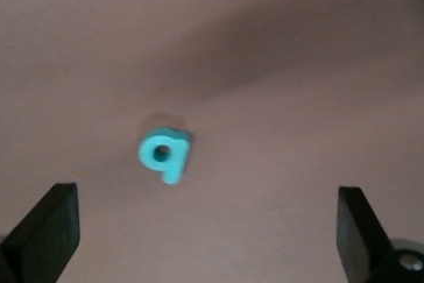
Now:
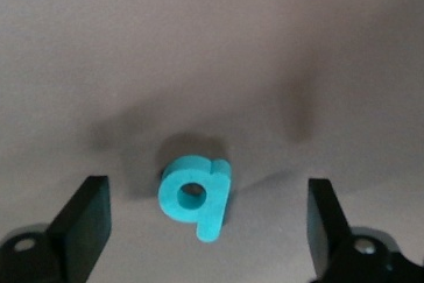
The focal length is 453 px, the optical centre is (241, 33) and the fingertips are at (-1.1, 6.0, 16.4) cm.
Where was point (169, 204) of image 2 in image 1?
[145, 157]
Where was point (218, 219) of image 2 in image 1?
[179, 169]
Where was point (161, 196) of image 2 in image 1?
[140, 152]
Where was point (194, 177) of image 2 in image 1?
[164, 141]
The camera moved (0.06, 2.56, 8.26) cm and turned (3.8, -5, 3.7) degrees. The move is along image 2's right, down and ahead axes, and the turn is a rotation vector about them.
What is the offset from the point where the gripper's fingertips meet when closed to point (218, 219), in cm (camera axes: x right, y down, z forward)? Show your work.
Same point in image 1: (179, 169)
Lens distortion: small
Corrected for the turn = (179, 169) rotated by (-3.8, 5, -3.7) degrees = (228, 204)
Shift in y = 204 - 219 = -15 px
Pixels from centre = 204 - 33 = 171 px
Depth = (focal length · move down - pixels from centre · move ahead) / shift = (453 · 2.56 - 171 · 8.26) / (-15) = (1159.68 - 1412.46) / (-15) = -252.78 / (-15) = 16.9 cm
Right of the camera = (x - centre x) · depth / focal length = (218 - 241) · 16.9 / 453 = -0.9 cm
Down from the camera = (y - centre y) · depth / focal length = (219 - 33) · 16.9 / 453 = 6.9 cm
Offset = (right, down, depth) - fingertips = (-0.9, 6.9, 16.9) - (-1.1, 6.0, 16.4) = (0.2, 0.9, 0.5) cm
Between the fingers? yes
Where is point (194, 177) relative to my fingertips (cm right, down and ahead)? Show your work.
Same point in image 1: (164, 141)
Lens distortion: small
Corrected for the turn = (164, 141) rotated by (-3.8, 5, -3.7) degrees = (211, 176)
Shift in x = 211 - 194 = 17 px
Pixels from centre = 211 - 241 = -30 px
Depth = (focal length · move right - pixels from centre · move ahead) / shift = (453 · 0.06 - (-30) · 8.26) / 17 = (27.18 - (-247.8)) / 17 = 274.98 / 17 = 16.2 cm
Right of the camera = (x - centre x) · depth / focal length = (194 - 241) · 16.2 / 453 = -1.7 cm
Down from the camera = (y - centre y) · depth / focal length = (177 - 33) · 16.2 / 453 = 5.1 cm
Offset = (right, down, depth) - fingertips = (-1.7, 5.1, 16.2) - (-1.1, 6.0, 16.4) = (-0.6, -0.9, -0.2) cm
Between the fingers? yes
